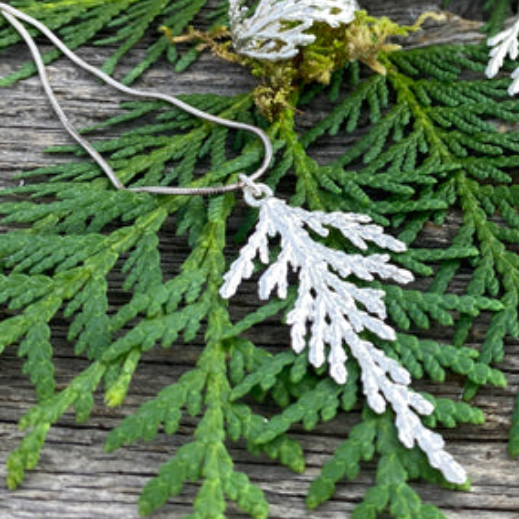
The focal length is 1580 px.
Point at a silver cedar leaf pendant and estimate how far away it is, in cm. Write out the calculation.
Location: (340, 306)
Edge pixels: (253, 181), (457, 481)
Apparent size = sqrt((457 - 253)**2 + (481 - 181)**2) = 363 px
True size ~ 4.6 cm
Distance = focal length * true size / apparent size = 1580 * 4.6 / 363 = 20.0 cm
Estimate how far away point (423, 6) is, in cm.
25.3
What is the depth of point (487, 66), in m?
0.237
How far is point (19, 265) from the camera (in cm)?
20.6
